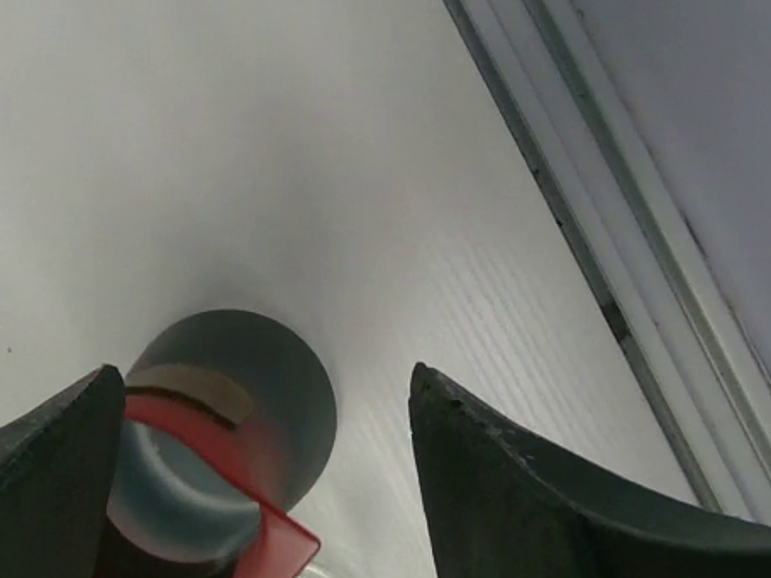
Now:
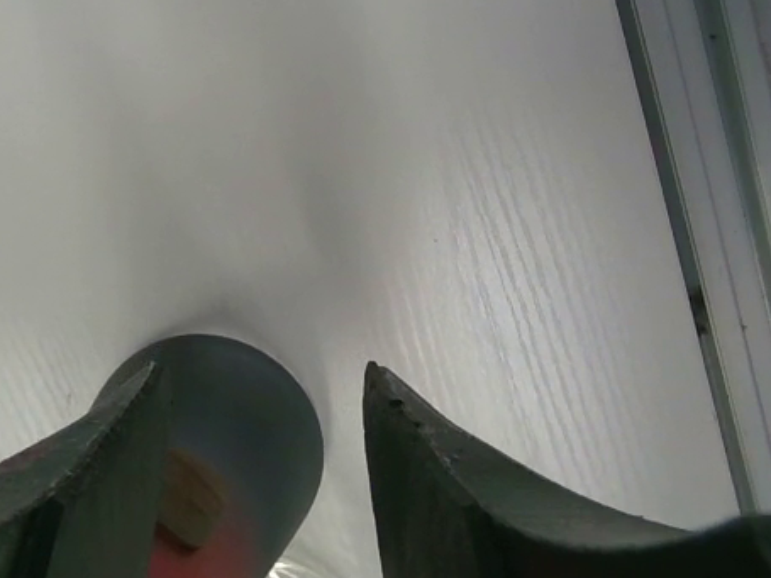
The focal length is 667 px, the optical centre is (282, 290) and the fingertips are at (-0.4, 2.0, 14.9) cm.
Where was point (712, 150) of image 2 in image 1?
[601, 186]
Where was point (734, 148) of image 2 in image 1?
[621, 180]
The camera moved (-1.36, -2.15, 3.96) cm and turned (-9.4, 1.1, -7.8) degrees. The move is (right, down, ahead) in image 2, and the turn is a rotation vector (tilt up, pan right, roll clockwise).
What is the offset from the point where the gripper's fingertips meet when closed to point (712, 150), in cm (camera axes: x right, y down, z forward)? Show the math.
In image 1: (601, 186)
Lens distortion: small
With the camera's turn undone = (601, 186) rotated by (9.4, -1.1, 7.8) degrees = (615, 117)
Shift in x = 615 − 712 = -97 px
Pixels from centre = 615 − 282 = 333 px
Depth = (focal length × move right − pixels from centre × move ahead) / shift = (667 × (-1.36) − 333 × 3.96) / (-97) = (-907.12 − 1318.68) / (-97) = -2225.8 / (-97) = 22.9 cm
Right of the camera ≈ 14.9 cm
Down from the camera ≈ -4.9 cm
Offset = (right, down, depth) − fingertips = (14.9, -4.9, 22.9) − (-0.4, 2.0, 14.9) = (15.3, -6.9, 8.0) cm
If I closed now, would that point be between the fingertips? no
